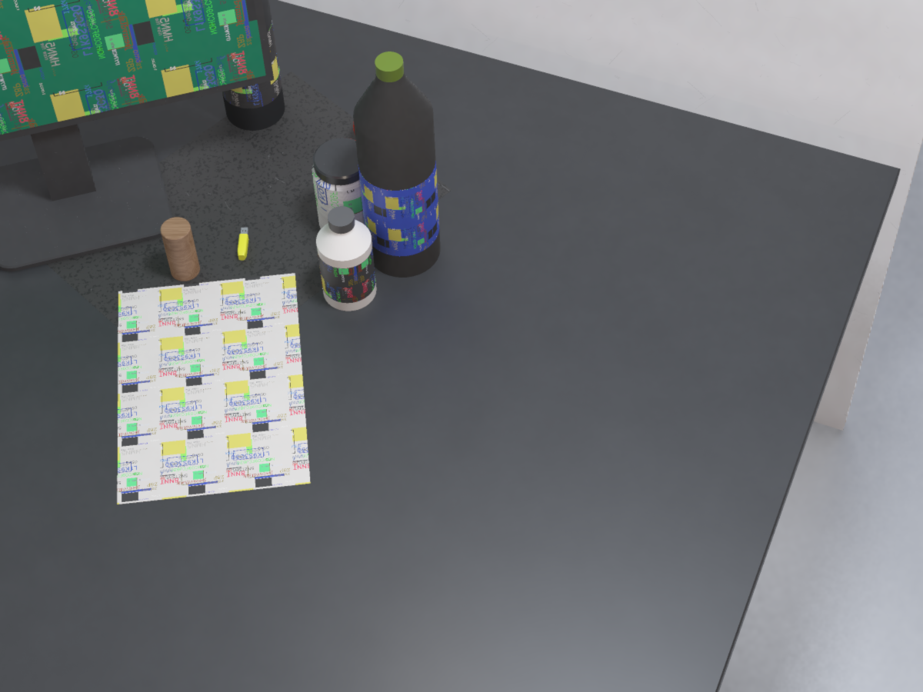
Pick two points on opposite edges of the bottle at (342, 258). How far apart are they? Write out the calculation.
Physical size ≈ 6.1 cm
Edge pixels: (319, 261), (372, 255)
Size in the image = √((372 − 319)² + (261 − 255)²) = 53 px
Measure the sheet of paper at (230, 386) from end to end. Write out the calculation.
Physical size ≈ 21.0 cm
Edge pixels: (117, 395), (302, 381)
Size in the image = √((302 − 117)² + (395 − 381)²) = 186 px
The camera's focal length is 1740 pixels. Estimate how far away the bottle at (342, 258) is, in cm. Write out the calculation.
Depth = focal length × physical size / size in the image = 1740 × 6.1 / 53 = 200.3 cm
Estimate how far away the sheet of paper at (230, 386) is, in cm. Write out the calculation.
Depth = focal length × physical size / size in the image = 1740 × 21.0 / 186 = 196.5 cm
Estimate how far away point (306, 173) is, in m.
2.173
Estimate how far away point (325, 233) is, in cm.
197.0
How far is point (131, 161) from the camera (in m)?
2.178
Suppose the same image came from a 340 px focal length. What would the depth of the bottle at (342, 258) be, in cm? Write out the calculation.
Depth = focal length × physical size / size in the image = 340 × 6.1 / 53 = 39.1 cm
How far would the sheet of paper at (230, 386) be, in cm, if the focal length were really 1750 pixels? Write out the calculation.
Depth = focal length × physical size / size in the image = 1750 × 21.0 / 186 = 197.6 cm
